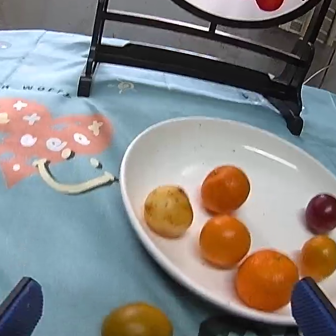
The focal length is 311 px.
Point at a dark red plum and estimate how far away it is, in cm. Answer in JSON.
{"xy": [323, 213], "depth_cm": 27.5}
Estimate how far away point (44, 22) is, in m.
0.92
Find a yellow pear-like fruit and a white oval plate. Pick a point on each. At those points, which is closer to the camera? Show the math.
Yellow pear-like fruit: at (167, 211), depth: about 22.7 cm
White oval plate: at (267, 143), depth: about 36.8 cm
Compare the depths: 22.7 < 36.8
Closer: yellow pear-like fruit
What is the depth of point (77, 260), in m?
0.21
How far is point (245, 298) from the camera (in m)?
0.20
